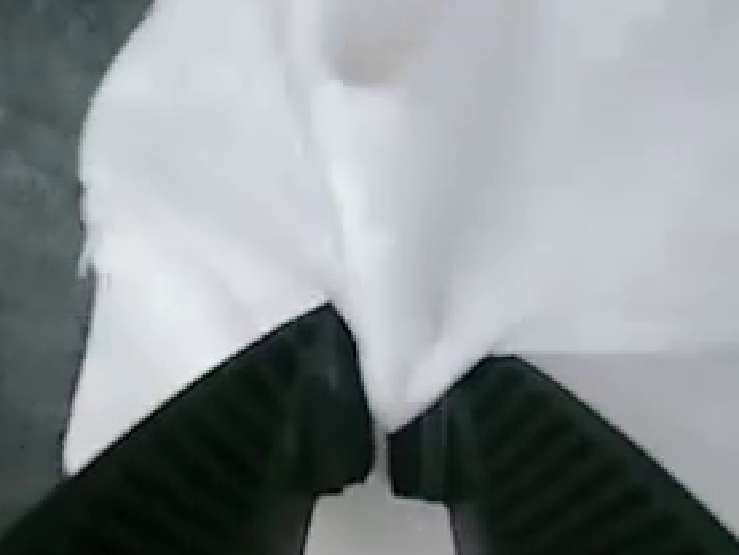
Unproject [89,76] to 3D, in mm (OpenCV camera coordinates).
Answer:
(-51, -37, 222)

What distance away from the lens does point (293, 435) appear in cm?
11.3

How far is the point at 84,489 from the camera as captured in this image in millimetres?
102

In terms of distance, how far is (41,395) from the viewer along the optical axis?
0.846ft

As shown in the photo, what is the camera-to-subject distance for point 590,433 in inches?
4.41

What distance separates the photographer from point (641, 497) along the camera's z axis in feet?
0.337

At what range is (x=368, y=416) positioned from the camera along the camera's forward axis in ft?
0.424

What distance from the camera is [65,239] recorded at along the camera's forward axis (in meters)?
0.240

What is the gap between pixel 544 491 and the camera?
0.105 metres

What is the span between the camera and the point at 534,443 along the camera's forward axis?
0.112 metres
